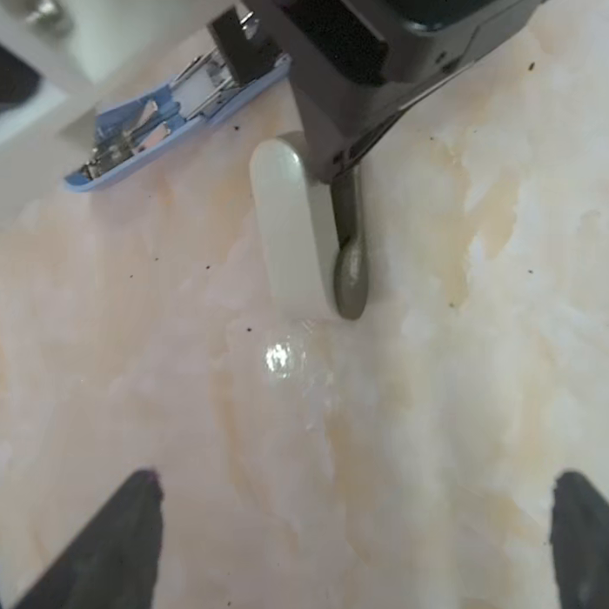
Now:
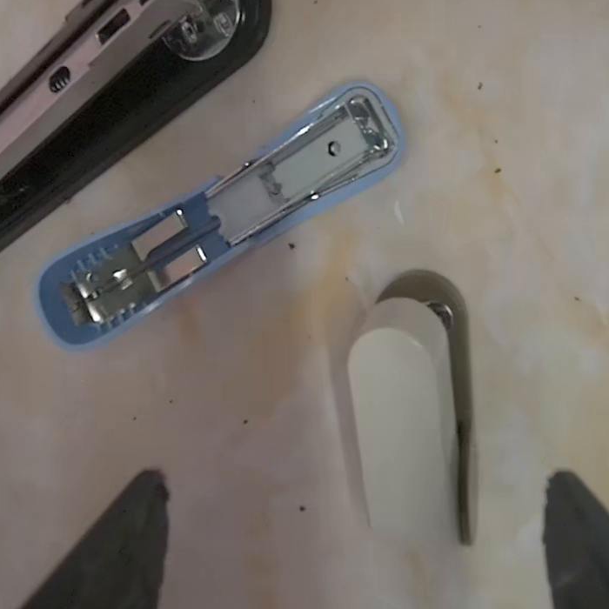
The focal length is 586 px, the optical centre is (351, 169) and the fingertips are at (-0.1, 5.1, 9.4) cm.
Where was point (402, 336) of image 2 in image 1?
[282, 146]
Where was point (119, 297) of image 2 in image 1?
[111, 162]
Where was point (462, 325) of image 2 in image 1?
[354, 169]
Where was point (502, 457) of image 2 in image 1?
[387, 265]
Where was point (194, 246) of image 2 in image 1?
[162, 124]
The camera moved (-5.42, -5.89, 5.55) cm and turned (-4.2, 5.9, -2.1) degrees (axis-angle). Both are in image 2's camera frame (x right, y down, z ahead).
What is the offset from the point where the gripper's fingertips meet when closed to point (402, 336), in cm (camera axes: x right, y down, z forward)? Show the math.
Match in image 1: (282, 146)
Lens distortion: small
Without the rotation = (282, 146) rotated by (4.2, -5.9, 2.1) degrees = (221, 98)
Disparity in y = 98 - 336 = -238 px
Pixels from centre = 98 - 169 = -71 px
Depth = (focal length × move down - pixels from centre × move ahead) / disparity = (586 × (-5.89) - (-71) × 5.55) / (-238) = (-3451.54 - (-394.05)) / (-238) = -3057.49 / (-238) = 12.8 cm
Right of the camera ≈ 1.1 cm
Down from the camera ≈ 3.4 cm
From the fingertips = (right, down, depth) - fingertips = (1.1, 3.4, 12.8) - (-0.1, 5.1, 9.4) = (1.2, -1.7, 3.4) cm
Between the fingers? no
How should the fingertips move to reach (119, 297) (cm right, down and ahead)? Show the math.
Match in image 1: (111, 162)
Lens distortion: small
Without the rotation = (111, 162) rotated by (4.2, -5.9, 2.1) degrees = (37, 107)
Disparity in y = 107 - 297 = -190 px
Pixels from centre = 107 - 169 = -62 px
Depth = (focal length × move down - pixels from centre × move ahead) / disparity = (586 × (-5.89) - (-62) × 5.55) / (-190) = (-3451.54 - (-344.1)) / (-190) = -3107.44 / (-190) = 16.4 cm
Right of the camera ≈ -6.5 cm
Down from the camera ≈ 3.3 cm
From the fingertips = (right, down, depth) - fingertips = (-6.5, 3.3, 16.4) - (-0.1, 5.1, 9.4) = (-6.4, -1.8, 7.0) cm
Between the fingers? no
